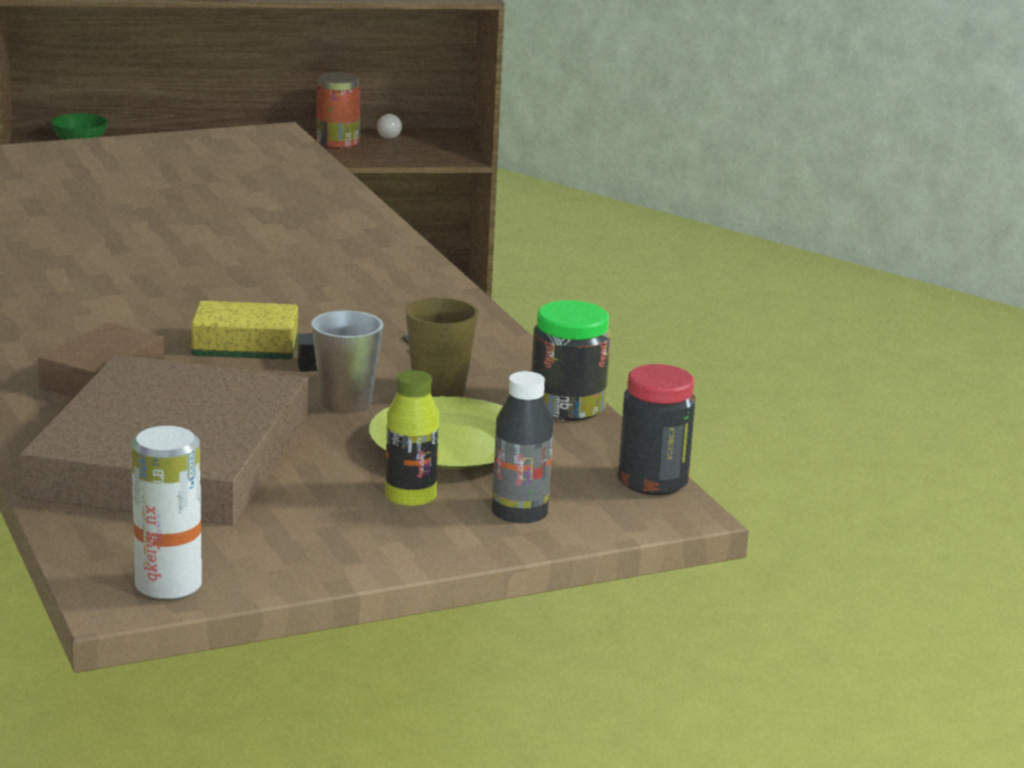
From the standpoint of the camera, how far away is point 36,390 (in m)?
2.087

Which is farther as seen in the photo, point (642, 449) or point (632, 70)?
point (632, 70)

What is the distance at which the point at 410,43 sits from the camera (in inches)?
147.36

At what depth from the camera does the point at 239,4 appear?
3442 millimetres

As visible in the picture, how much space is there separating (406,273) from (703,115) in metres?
2.739

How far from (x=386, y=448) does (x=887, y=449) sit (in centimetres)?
226.4

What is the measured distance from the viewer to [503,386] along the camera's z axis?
2.148m

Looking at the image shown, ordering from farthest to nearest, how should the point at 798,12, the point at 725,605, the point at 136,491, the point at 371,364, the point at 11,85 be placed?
1. the point at 798,12
2. the point at 11,85
3. the point at 725,605
4. the point at 371,364
5. the point at 136,491

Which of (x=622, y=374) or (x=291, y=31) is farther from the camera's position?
(x=622, y=374)

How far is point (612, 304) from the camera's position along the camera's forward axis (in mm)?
4626

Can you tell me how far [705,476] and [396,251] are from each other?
149.0cm

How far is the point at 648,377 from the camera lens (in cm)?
191.5

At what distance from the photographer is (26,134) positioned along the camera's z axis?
366.9 cm

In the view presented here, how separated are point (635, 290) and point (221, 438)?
286.4 centimetres

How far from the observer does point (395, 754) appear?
300.1cm

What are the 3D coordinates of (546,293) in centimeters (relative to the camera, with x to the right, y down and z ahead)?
(7.5, -19.7, 466.8)

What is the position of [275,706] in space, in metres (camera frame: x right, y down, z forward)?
(-0.341, 0.465, 3.100)
